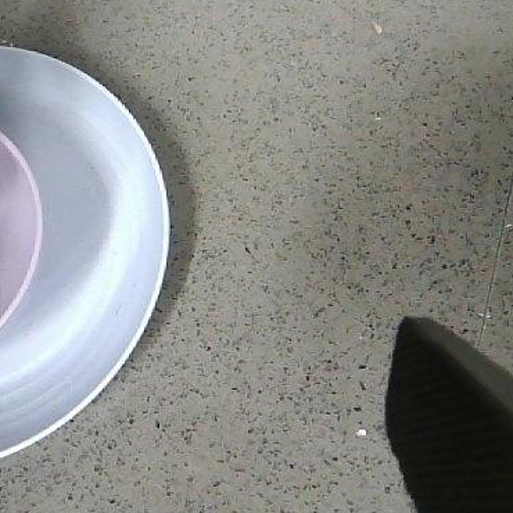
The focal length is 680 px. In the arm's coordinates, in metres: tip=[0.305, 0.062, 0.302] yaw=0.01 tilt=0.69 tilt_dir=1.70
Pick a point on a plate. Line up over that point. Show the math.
Plate: at (107, 215)
Spot straight below the gripper: (221, 400)
Error right in the picture ≈ -0.062 m
Error up in the picture ≈ 0.096 m
Picture right, in the arm's axes = (cos(yaw), sin(yaw)) = (cos(0.01), sin(0.01)) = (1.000, 0.010)
Picture up, in the arm's axes = (-sin(yaw), cos(yaw)) = (-0.010, 1.000)
Move = error right * picture right + error up * picture up = -0.062 * (1.000, 0.010) + 0.096 * (-0.010, 1.000) = (-0.063, 0.095) m
New position = tip + move = (0.305, 0.062) + (-0.063, 0.095) = (0.242, 0.157) m
Length of the move = sqrt((-0.063)^2 + 0.095^2) = 0.114 m
Already lined up (within 0.02 m)? 0.114 >= 0.02, so no
